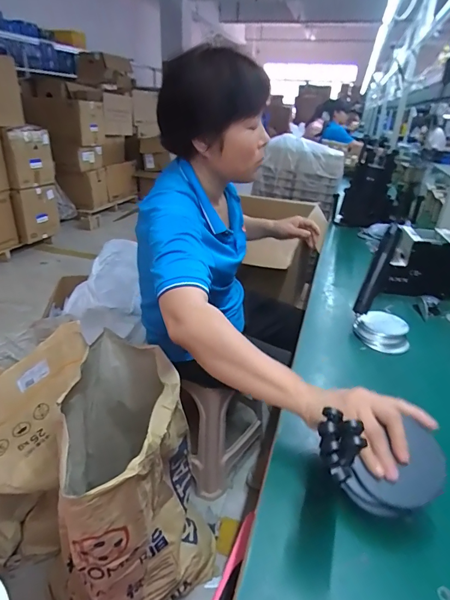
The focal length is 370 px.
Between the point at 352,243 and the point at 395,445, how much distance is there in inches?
40.49

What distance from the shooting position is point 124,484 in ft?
1.87

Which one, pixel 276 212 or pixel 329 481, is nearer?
pixel 329 481

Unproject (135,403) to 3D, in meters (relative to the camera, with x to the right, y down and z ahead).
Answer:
(-0.227, 0.260, 0.929)

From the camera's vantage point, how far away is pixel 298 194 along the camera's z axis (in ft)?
6.54

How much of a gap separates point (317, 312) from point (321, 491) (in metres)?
0.49

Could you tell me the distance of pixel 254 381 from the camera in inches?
19.74

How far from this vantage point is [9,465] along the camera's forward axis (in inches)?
31.99

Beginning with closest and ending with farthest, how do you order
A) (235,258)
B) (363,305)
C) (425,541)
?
1. (425,541)
2. (363,305)
3. (235,258)

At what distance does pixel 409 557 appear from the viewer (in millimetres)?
385

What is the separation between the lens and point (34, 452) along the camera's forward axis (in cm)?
87.0

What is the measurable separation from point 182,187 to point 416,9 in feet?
7.85

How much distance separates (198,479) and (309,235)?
842 millimetres

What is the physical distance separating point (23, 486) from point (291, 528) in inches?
27.52

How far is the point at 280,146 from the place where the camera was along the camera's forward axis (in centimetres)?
206.0

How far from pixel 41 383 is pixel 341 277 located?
83.5 cm

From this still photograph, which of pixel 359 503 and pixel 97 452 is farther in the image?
pixel 97 452

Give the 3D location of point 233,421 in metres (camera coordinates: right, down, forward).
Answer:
(0.034, 0.482, 1.460)

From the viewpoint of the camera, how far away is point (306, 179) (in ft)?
6.72

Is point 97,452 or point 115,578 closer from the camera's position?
point 115,578

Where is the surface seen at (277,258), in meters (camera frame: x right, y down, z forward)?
(0.180, -0.142, 1.254)

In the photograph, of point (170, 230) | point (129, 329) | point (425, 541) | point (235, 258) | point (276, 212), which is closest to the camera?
point (425, 541)

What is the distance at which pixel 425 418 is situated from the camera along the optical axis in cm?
43.0
